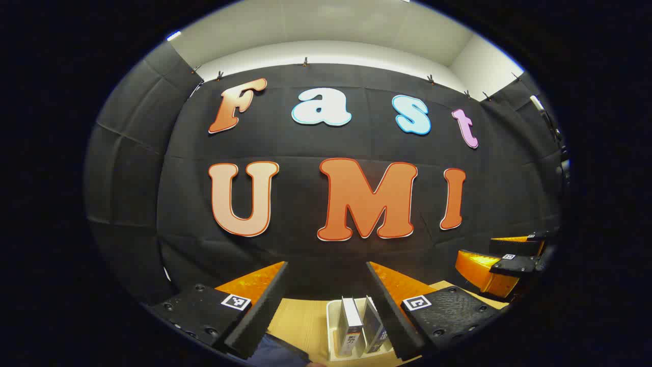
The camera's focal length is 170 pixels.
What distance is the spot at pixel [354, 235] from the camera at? Approximately 55.7 cm
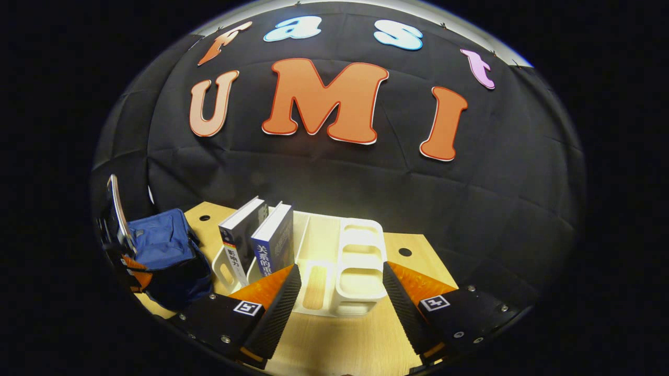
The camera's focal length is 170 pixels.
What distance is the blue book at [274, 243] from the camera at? Approximately 23.0 cm
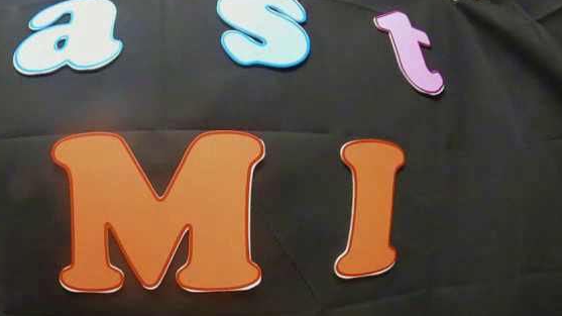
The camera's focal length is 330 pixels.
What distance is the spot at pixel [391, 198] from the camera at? Approximately 59.6 cm
